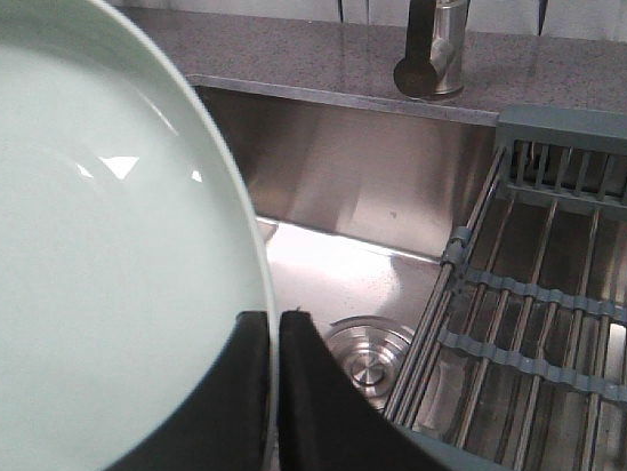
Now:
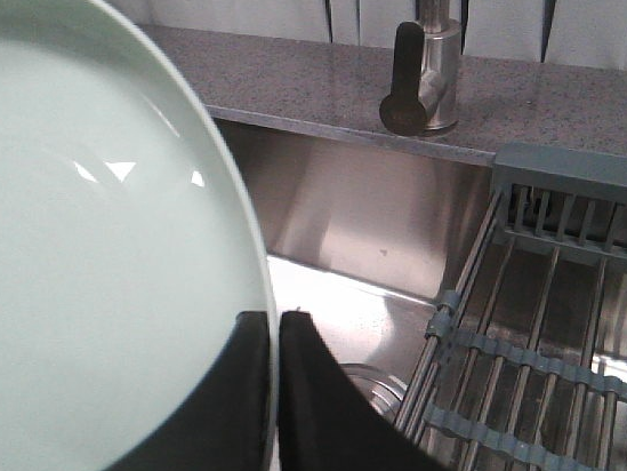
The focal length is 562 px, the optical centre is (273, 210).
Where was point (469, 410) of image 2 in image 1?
[479, 334]
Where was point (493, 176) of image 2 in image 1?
[497, 134]
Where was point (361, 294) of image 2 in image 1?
[371, 255]
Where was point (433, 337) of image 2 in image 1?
[448, 265]
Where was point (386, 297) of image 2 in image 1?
[395, 257]
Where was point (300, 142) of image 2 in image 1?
[317, 110]
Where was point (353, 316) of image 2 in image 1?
[365, 275]
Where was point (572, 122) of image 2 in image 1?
[568, 86]
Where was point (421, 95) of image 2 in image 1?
[433, 59]
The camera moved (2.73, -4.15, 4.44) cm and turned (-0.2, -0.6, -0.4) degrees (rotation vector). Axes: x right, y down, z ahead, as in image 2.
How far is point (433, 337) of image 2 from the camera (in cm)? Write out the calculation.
Match in image 1: (448, 265)
Lens distortion: small
Without the rotation = (448, 265) rotated by (0.2, 0.6, 0.4) degrees = (454, 264)
Parallax in y = 264 − 337 = -73 px
Pixels from centre = 264 − 210 = 54 px
Depth = (focal length × move down − pixels from centre × move ahead) / parallax = (562 × (-4.15) − 54 × 4.44) / (-73) = (-2332.3 − 239.76) / (-73) = -2572.06 / (-73) = 35.2 cm
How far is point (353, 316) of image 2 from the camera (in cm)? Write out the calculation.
Match in image 1: (365, 275)
Lens distortion: small
Without the rotation = (365, 275) rotated by (0.2, 0.6, 0.4) degrees = (371, 274)
Parallax in y = 274 − 316 = -42 px
Pixels from centre = 274 − 210 = 64 px
Depth = (focal length × move down − pixels from centre × move ahead) / parallax = (562 × (-4.15) − 64 × 4.44) / (-42) = (-2332.3 − 284.16) / (-42) = -2616.46 / (-42) = 62.3 cm
